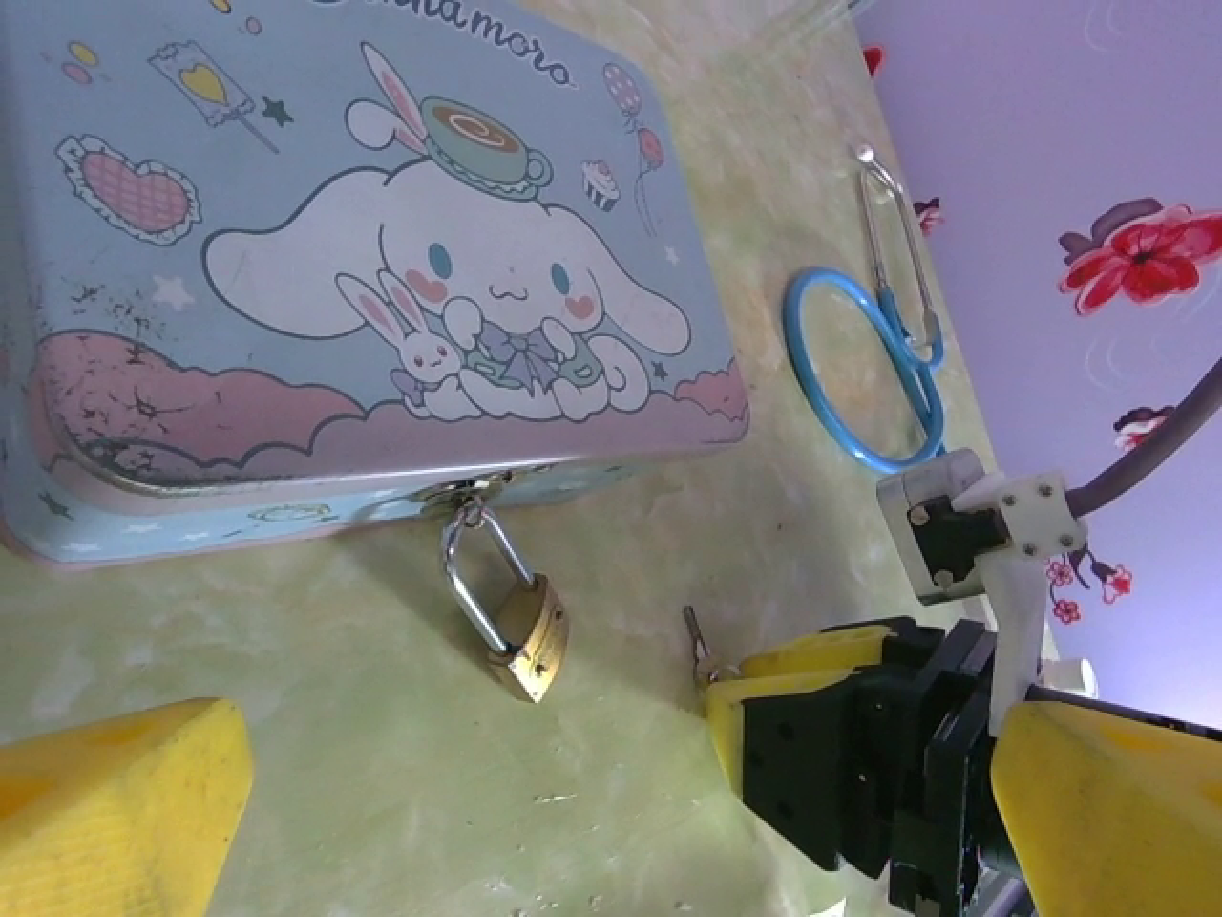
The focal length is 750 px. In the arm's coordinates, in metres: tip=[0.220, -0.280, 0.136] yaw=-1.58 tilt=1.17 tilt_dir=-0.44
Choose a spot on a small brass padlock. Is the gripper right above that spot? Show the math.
Small brass padlock: pixel (520, 640)
Going straight down, the gripper lands at: (416, 726)
Offset right in the image ≈ 0.058 m
Offset up in the image ≈ 0.034 m
Image right, in the arm's axes = (cos(yaw), sin(yaw)) = (cos(-1.58), sin(-1.58)) = (-0.009, -1.000)
Image up, in the arm's axes = (-sin(yaw), cos(yaw)) = (1.000, -0.009)
Move = offset right × image right + offset up × image up = 0.058 × (-0.009, -1.000) + 0.034 × (1.000, -0.009) = (0.033, -0.058) m
Goal = tip + move = (0.220, -0.280) + (0.033, -0.058) = (0.253, -0.338) m
Length of the move = √(0.033² + (-0.058)²) = 0.067 m
Lined up (within 0.02 m)? 0.067 ≥ 0.02, so no
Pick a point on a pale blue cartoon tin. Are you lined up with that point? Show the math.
Pale blue cartoon tin: pixel (287, 287)
Going straight down, the gripper lands at: (416, 726)
Offset right in the image ≈ -0.039 m
Offset up in the image ≈ 0.071 m
Image right, in the arm's axes = (cos(yaw), sin(yaw)) = (cos(-1.58), sin(-1.58)) = (-0.009, -1.000)
Image up, in the arm's axes = (-sin(yaw), cos(yaw)) = (1.000, -0.009)
Move = offset right × image right + offset up × image up = -0.039 × (-0.009, -1.000) + 0.071 × (1.000, -0.009) = (0.071, 0.038) m
Goal = tip + move = (0.220, -0.280) + (0.071, 0.038) = (0.291, -0.242) m
Length of the move = √(0.071² + 0.038²) = 0.081 m
Lined up (within 0.02 m)? 0.081 ≥ 0.02, so no
